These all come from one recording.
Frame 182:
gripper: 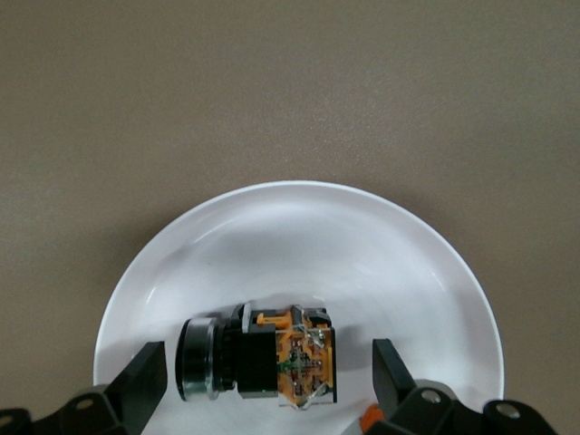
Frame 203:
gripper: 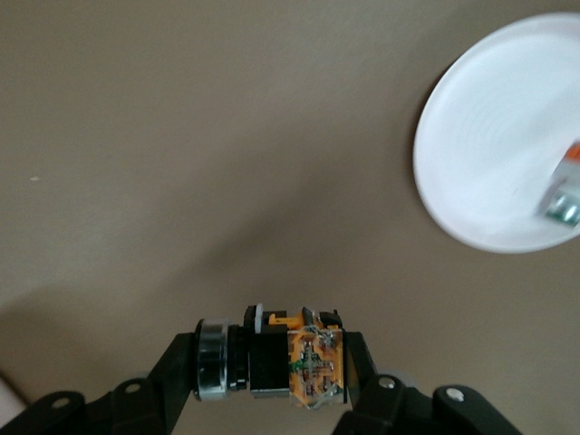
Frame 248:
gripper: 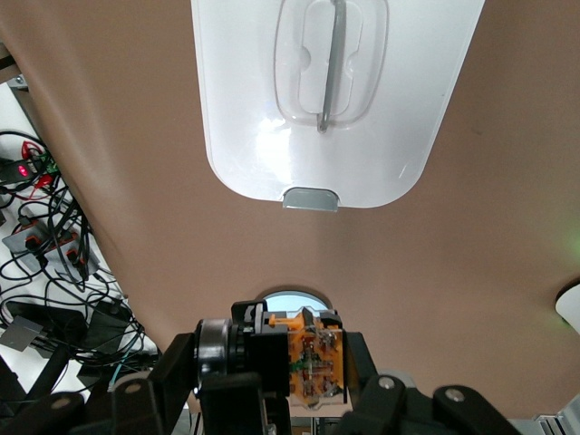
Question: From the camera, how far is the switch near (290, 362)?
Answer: 14.5 cm

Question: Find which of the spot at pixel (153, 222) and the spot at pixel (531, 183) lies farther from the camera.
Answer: the spot at pixel (153, 222)

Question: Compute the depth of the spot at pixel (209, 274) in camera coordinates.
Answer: 74.3 cm

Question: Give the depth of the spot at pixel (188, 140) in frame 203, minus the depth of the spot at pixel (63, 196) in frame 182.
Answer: 14.5 cm

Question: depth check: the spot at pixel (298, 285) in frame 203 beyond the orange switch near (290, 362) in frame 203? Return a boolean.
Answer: true

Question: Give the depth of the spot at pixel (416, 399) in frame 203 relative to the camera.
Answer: 11.0 cm

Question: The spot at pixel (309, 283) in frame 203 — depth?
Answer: 35.3 cm

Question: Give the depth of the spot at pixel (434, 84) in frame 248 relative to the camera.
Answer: 32.0 cm

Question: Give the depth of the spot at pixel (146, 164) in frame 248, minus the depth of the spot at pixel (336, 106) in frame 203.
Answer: 27.1 cm

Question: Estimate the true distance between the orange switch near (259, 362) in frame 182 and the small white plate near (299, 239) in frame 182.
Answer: 5.6 cm

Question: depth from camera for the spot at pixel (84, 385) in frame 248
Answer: 106.3 cm

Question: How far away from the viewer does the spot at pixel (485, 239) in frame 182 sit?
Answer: 17.2 cm

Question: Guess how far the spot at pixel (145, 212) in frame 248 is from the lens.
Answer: 63.8 cm

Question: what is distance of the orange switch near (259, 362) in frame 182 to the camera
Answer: 14.5 cm

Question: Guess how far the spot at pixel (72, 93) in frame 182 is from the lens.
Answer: 16.6 cm

